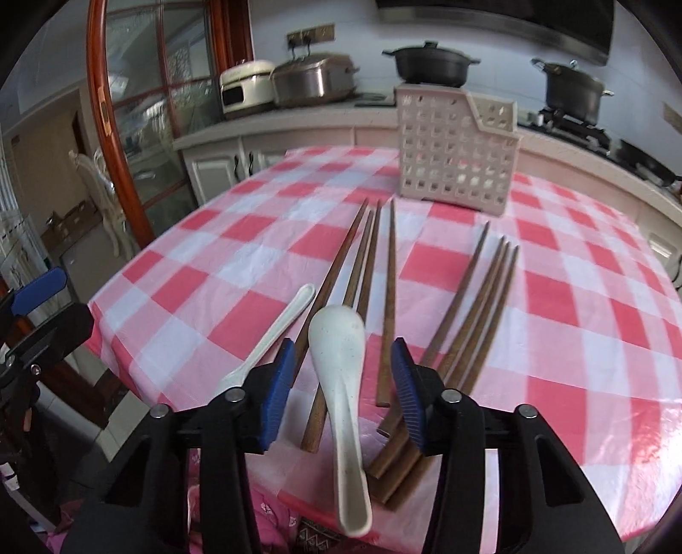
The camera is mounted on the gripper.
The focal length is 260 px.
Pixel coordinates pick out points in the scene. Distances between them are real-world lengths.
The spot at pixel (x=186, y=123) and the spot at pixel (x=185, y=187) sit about forty-four centimetres from each other.
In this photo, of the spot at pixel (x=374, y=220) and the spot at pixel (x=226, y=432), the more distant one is the spot at pixel (x=374, y=220).
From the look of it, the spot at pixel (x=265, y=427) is seven centimetres from the camera.
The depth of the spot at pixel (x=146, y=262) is twenty-eight centimetres.
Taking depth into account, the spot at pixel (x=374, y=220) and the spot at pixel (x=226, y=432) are twenty-six centimetres apart.
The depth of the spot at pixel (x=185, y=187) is one hundred eight centimetres.
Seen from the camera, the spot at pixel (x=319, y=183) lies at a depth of thirty-nine centimetres.
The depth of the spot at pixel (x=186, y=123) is one hundred nine centimetres.
